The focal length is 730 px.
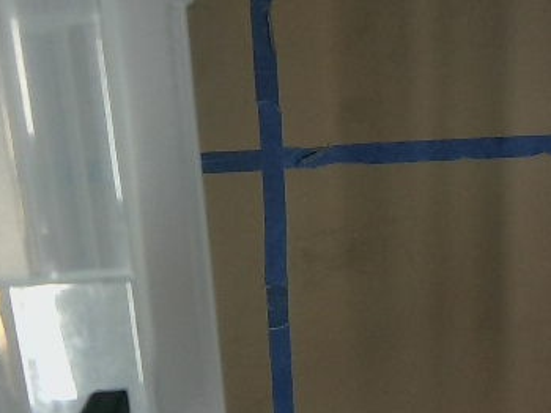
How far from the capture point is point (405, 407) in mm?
376

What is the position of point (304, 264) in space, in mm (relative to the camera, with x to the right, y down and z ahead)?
(14, 27, 347)

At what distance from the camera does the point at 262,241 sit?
0.343 metres

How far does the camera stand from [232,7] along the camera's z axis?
30.4 centimetres

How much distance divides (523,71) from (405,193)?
0.075m

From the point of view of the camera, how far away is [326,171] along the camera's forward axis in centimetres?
33.0

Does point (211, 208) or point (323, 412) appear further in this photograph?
point (323, 412)

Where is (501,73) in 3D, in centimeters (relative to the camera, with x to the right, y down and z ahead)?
(9.9, -5.8, 31.5)

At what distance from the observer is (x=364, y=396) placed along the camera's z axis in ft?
1.225

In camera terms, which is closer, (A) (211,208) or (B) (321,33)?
(B) (321,33)

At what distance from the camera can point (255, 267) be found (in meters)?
0.347

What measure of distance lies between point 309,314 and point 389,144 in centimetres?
9.2

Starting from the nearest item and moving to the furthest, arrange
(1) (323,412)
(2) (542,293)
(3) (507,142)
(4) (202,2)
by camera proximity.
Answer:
(4) (202,2)
(3) (507,142)
(2) (542,293)
(1) (323,412)

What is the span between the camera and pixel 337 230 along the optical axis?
34.1 centimetres

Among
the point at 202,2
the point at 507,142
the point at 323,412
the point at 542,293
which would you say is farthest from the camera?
the point at 323,412

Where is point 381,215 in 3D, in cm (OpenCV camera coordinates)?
(4.9, 0.4, 33.8)

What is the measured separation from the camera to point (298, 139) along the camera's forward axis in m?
0.325

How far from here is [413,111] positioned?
1.052 ft

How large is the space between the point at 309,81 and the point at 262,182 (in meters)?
0.051

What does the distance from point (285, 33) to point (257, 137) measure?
0.048m

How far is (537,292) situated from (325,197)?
0.114 m

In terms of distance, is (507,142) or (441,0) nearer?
(441,0)
